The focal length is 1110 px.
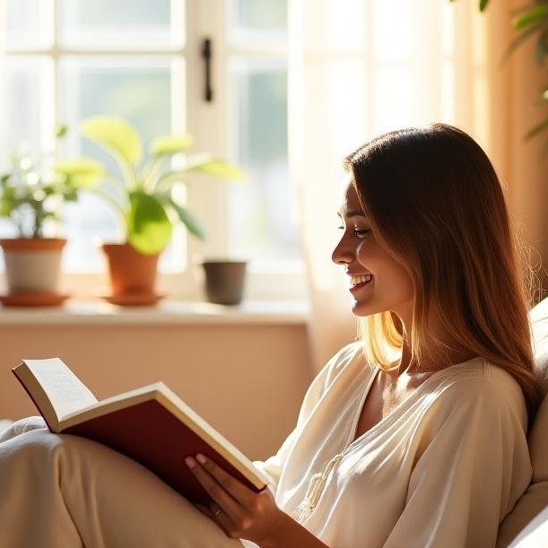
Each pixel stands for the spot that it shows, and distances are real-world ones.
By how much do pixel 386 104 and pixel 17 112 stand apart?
112 cm

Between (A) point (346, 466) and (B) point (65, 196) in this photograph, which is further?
(B) point (65, 196)

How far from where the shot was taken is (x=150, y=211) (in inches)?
121

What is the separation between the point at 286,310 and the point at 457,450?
1673 millimetres

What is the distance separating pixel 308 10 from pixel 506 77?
0.57 m

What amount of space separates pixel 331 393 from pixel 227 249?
158 cm

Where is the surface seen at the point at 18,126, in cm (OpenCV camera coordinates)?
(-77, -44, 336)

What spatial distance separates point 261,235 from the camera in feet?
11.2

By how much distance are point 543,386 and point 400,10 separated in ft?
5.46

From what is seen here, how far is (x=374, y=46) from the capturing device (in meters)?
3.04

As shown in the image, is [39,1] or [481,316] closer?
[481,316]

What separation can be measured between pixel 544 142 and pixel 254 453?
119 centimetres

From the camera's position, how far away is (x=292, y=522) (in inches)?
55.6

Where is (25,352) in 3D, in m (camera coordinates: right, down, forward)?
(-0.70, 0.22, 3.12)

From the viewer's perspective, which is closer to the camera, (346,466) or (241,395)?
(346,466)

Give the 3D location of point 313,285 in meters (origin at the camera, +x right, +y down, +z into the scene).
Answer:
(0.11, 0.03, 3.01)

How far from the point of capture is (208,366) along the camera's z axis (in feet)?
10.3

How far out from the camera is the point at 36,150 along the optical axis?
11.0ft

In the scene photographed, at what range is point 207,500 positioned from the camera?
1431mm

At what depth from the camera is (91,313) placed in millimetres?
3070

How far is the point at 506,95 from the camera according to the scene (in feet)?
9.97
